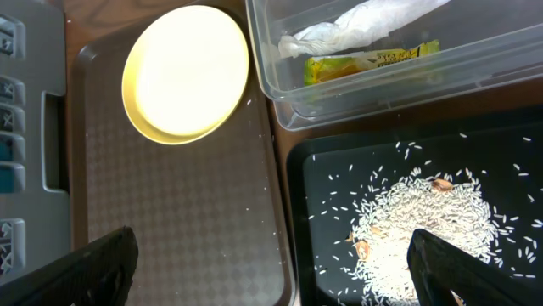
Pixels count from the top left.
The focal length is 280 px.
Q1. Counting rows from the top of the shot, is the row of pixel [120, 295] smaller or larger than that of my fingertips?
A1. Larger

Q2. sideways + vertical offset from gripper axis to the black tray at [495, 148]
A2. Right by 0.210 meters; down by 0.032 meters

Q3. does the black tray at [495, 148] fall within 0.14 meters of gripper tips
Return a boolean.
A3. False

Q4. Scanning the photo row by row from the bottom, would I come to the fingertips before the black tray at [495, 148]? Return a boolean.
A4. True

